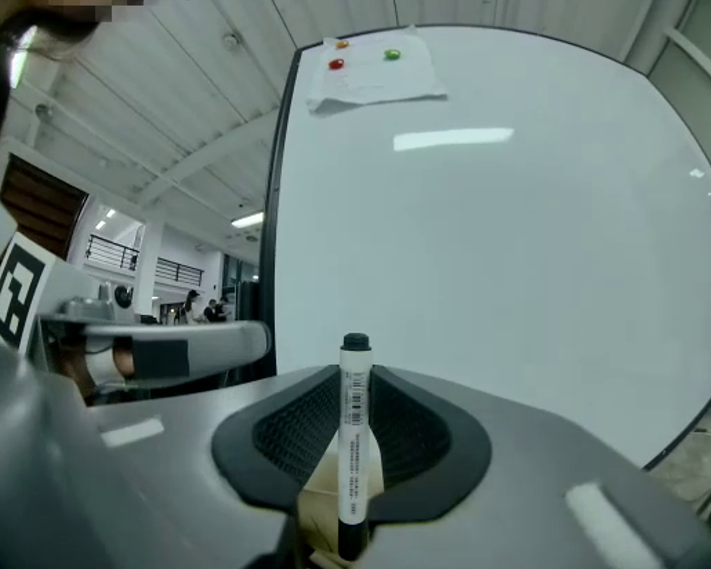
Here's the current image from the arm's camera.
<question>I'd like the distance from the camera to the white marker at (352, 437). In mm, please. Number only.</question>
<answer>101</answer>
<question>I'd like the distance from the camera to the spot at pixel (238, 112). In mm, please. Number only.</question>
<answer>1305</answer>
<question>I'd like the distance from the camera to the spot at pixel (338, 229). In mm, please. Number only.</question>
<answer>199</answer>
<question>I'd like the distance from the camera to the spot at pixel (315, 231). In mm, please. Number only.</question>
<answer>204</answer>
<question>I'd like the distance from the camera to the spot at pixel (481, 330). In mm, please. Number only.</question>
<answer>157</answer>
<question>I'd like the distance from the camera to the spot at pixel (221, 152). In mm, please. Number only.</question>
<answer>1498</answer>
